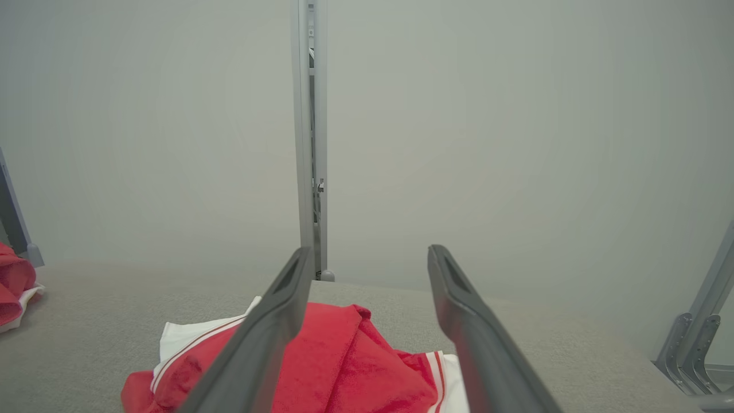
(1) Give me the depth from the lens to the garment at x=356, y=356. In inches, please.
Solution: Around 9.6 in
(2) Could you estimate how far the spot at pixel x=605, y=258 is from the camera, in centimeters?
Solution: Around 66.9 cm
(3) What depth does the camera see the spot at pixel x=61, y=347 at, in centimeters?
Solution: Around 30.1 cm
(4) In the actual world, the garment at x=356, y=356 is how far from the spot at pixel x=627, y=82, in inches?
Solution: Around 29.4 in
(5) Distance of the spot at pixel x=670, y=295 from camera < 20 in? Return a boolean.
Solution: False
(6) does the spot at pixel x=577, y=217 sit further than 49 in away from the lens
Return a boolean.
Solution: False
